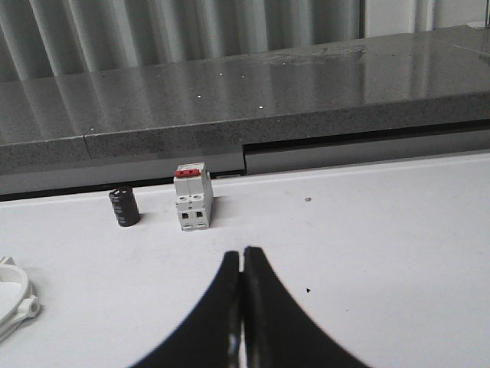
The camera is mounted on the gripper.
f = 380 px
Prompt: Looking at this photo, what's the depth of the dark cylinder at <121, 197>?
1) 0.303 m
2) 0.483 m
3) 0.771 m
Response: 2

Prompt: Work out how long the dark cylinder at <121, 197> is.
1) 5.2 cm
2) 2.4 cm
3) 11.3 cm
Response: 1

